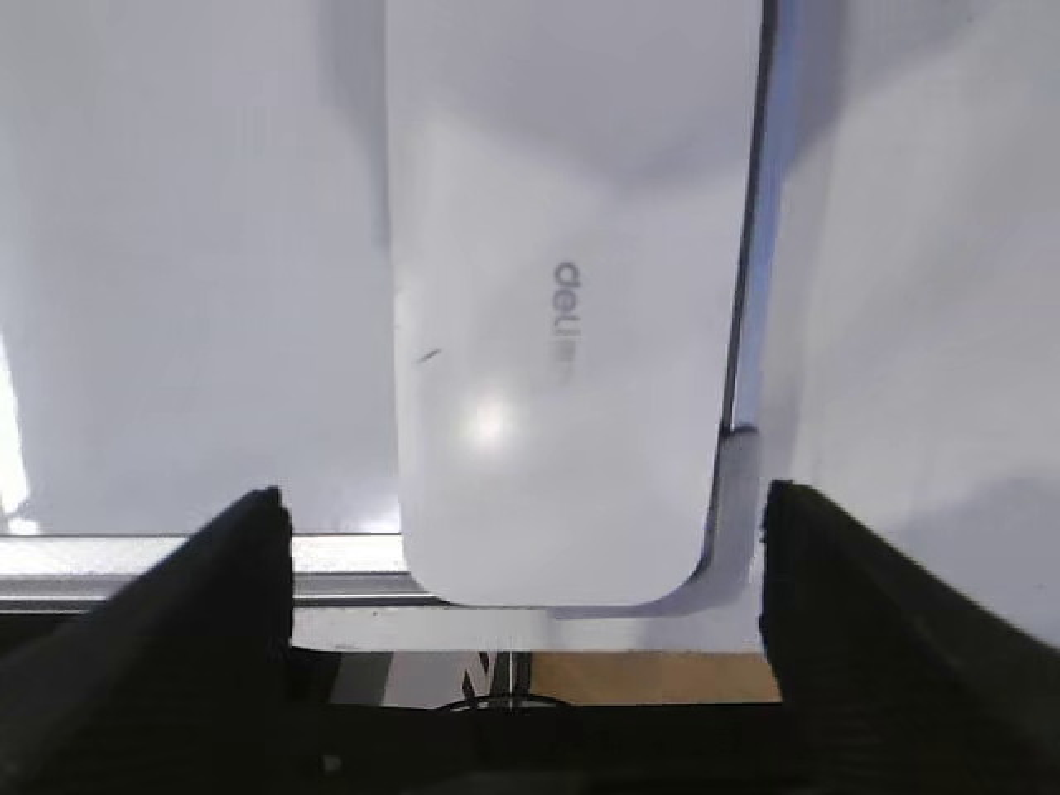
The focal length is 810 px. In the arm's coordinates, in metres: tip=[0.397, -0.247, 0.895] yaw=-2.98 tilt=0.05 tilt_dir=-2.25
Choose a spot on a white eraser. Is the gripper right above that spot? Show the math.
White eraser: pixel (572, 298)
Going straight down, the gripper lands at: (516, 435)
Error right in the picture ≈ 0.009 m
Error up in the picture ≈ 0.027 m
Picture right, in the arm's axes = (cos(yaw), sin(yaw)) = (cos(-2.98), sin(-2.98)) = (-0.987, -0.161)
Picture up, in the arm's axes = (-sin(yaw), cos(yaw)) = (0.161, -0.987)
Move = error right * picture right + error up * picture up = 0.009 * (-0.987, -0.161) + 0.027 * (0.161, -0.987) = (-0.005, -0.028) m
Target = tip + move = (0.397, -0.247) + (-0.005, -0.028) = (0.392, -0.275) m
Length of the move = sqrt((-0.005)^2 + (-0.028)^2) = 0.028 m
Lined up (within 0.02 m)? 0.028 >= 0.02, so no
